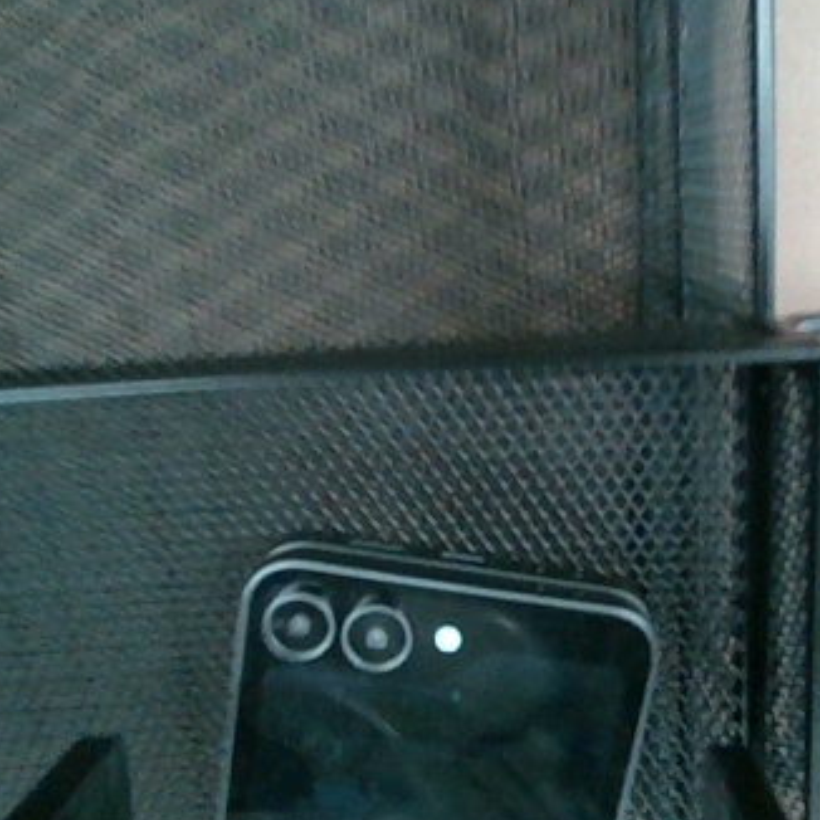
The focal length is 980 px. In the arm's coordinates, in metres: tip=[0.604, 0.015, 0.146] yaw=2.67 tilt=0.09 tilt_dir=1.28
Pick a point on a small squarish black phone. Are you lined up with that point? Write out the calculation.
Small squarish black phone: at (436, 801)
Where the gripper would land: (428, 716)
Error right in the image ≈ 0.001 m
Error up in the image ≈ -0.017 m
Image right, in the arm's axes = (cos(yaw), sin(yaw)) = (cos(2.67), sin(2.67)) = (-0.891, 0.454)
Image up, in the arm's axes = (-sin(yaw), cos(yaw)) = (-0.454, -0.891)
Move = error right × image right + error up × image up = 0.001 × (-0.891, 0.454) + (-0.017) × (-0.454, -0.891) = (0.007, 0.016) m
Target = tip + move = (0.604, 0.015) + (0.007, 0.016) = (0.611, 0.031) m
Distance to move = √(0.007² + 0.016²) = 0.017 m
Lined up (within 0.02 m)? 0.017 < 0.02, so yes
